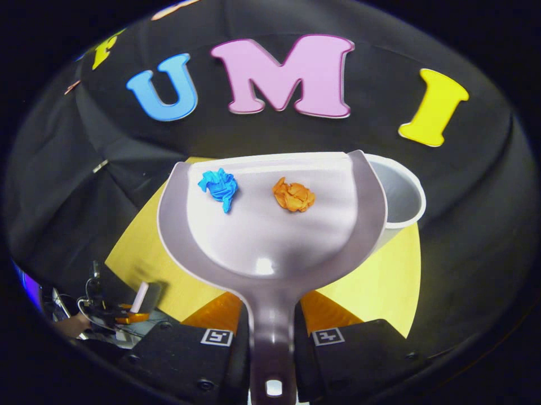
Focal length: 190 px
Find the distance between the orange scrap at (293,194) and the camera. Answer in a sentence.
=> It's 16.6 centimetres away.
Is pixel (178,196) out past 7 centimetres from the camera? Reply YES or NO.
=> YES
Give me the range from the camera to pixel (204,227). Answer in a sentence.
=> Pixel (204,227) sits about 16.2 centimetres away.
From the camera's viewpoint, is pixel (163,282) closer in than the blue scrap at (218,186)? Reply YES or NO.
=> NO
